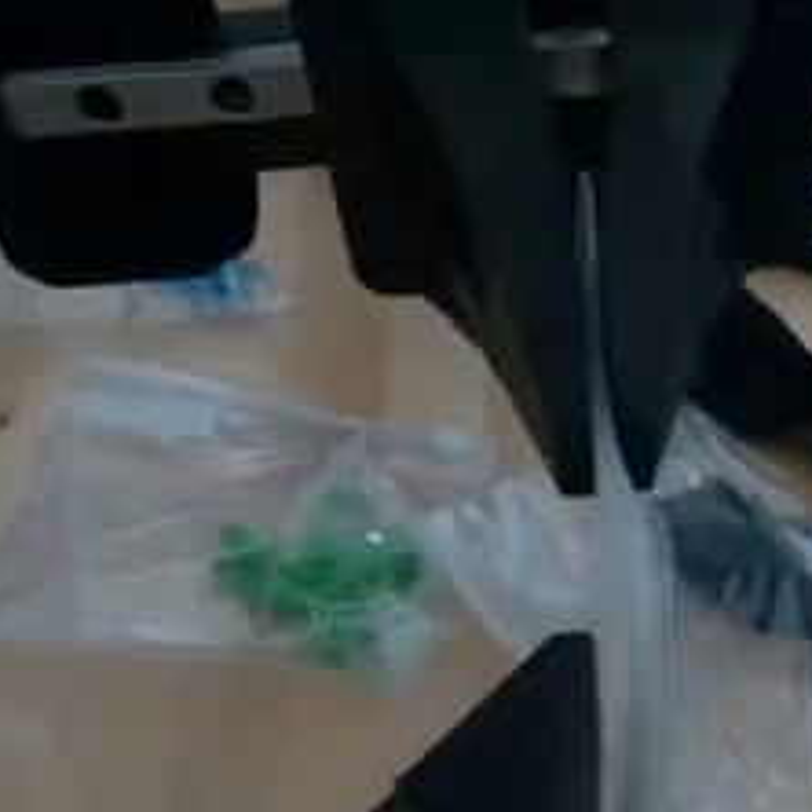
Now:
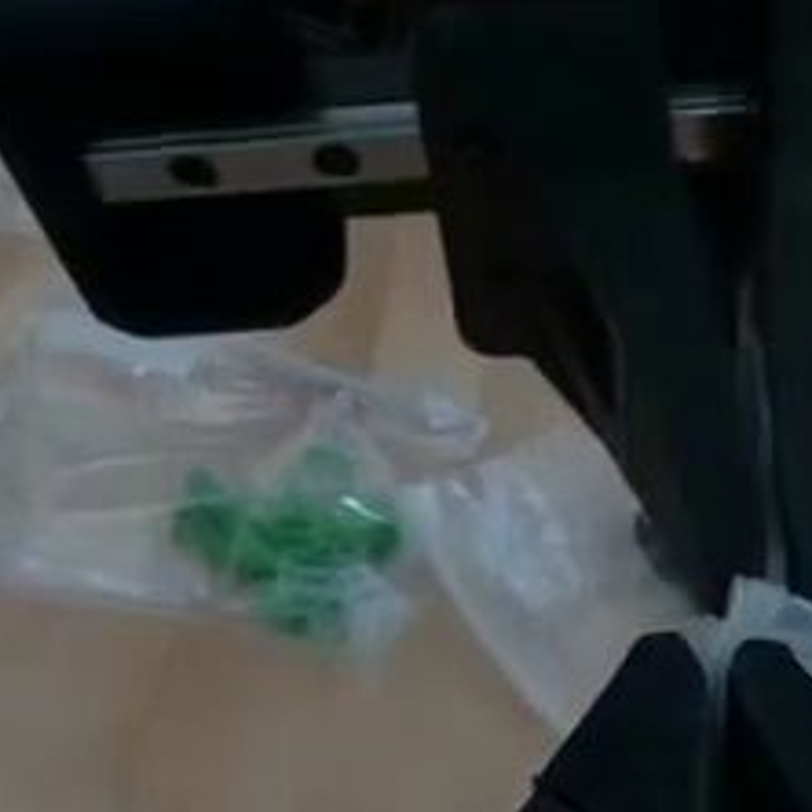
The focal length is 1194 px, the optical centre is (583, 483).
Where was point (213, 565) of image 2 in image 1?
[252, 609]
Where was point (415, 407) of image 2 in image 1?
[426, 442]
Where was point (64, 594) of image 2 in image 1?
[118, 652]
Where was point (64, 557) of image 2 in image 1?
[115, 618]
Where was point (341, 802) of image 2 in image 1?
out of view
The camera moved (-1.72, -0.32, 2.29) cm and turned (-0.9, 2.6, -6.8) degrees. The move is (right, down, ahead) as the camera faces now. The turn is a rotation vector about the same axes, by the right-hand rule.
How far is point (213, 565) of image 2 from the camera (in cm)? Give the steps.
In image 1: (252, 609)
Lens distortion: small
Without the rotation = (252, 609) rotated by (0.9, -2.6, 6.8) degrees = (182, 548)
Parallax in x = 182 - 213 = -31 px
Pixels from centre = 182 - 583 = -401 px
Depth = (focal length * move right - pixels from centre * move ahead) / parallax = (1194 * (-1.72) - (-401) * 2.29) / (-31) = (-2053.68 - (-918.29)) / (-31) = -1135.39 / (-31) = 36.6 cm
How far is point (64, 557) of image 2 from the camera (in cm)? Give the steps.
In image 1: (115, 618)
Lens distortion: small
Without the rotation = (115, 618) rotated by (0.9, -2.6, 6.8) degrees = (40, 541)
Parallax in x = 40 - 64 = -24 px
Pixels from centre = 40 - 583 = -543 px
Depth = (focal length * move right - pixels from centre * move ahead) / parallax = (1194 * (-1.72) - (-543) * 2.29) / (-24) = (-2053.68 - (-1243.47)) / (-24) = -810.21 / (-24) = 33.8 cm
